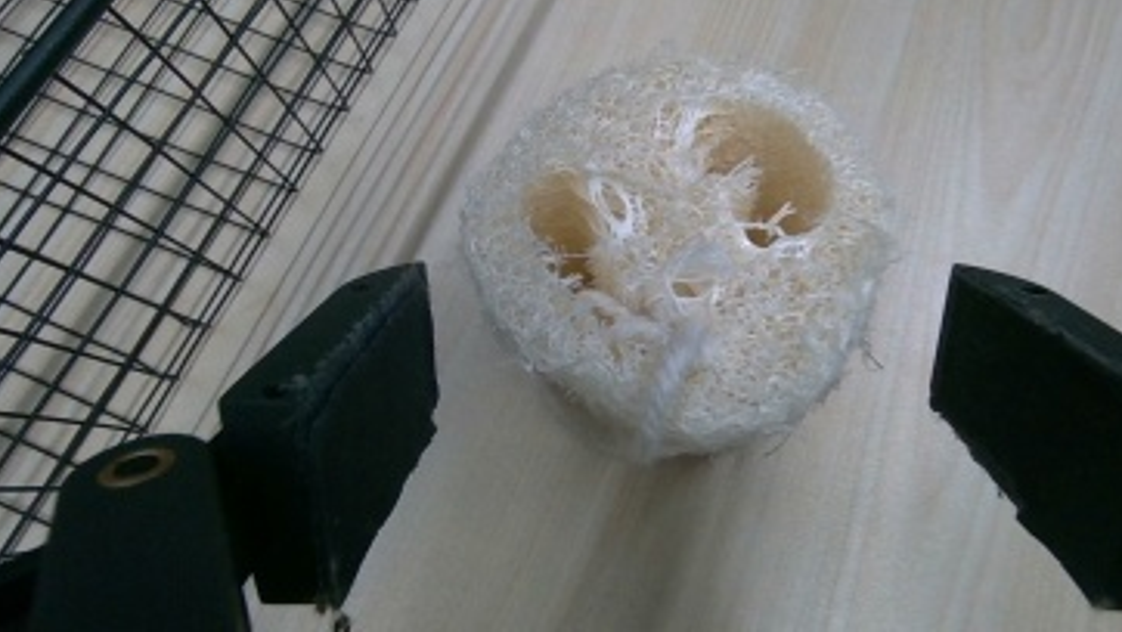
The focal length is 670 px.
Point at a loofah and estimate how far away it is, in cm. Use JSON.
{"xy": [677, 237], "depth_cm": 9.3}
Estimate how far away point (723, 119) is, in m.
0.104
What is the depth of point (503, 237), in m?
0.092
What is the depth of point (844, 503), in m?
0.157
